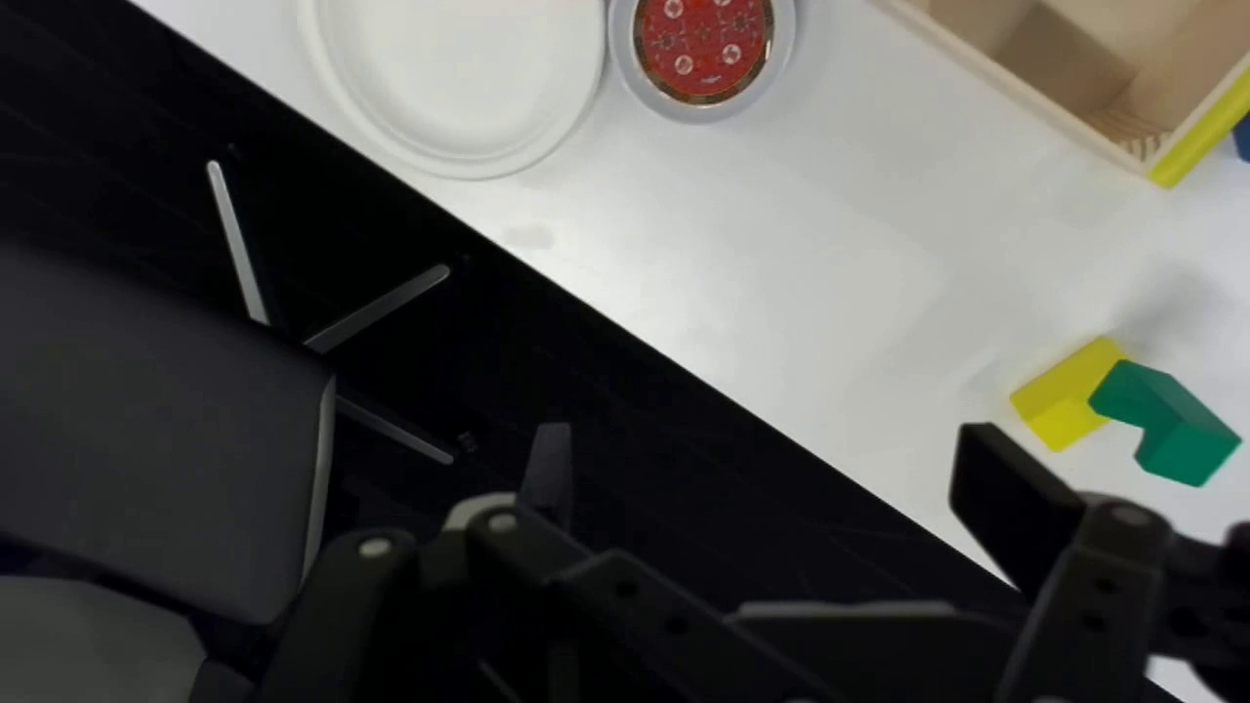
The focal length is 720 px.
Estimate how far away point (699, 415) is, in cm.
129.8
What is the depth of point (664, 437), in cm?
133.0
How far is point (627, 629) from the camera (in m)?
0.08
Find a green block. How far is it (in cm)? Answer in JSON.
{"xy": [1172, 415], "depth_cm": 32.7}
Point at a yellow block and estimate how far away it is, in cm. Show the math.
Location: (1064, 391)
Edge pixels: (1056, 363), (1099, 427)
Size in the image = √((1099 - 1056)² + (427 - 363)²) = 77 px
Actual size ≈ 4.0 cm
Depth = focal length × actual size / size in the image = 720 × 4.0 / 77 = 37.4 cm
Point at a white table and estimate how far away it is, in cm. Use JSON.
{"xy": [781, 264], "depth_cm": 39.4}
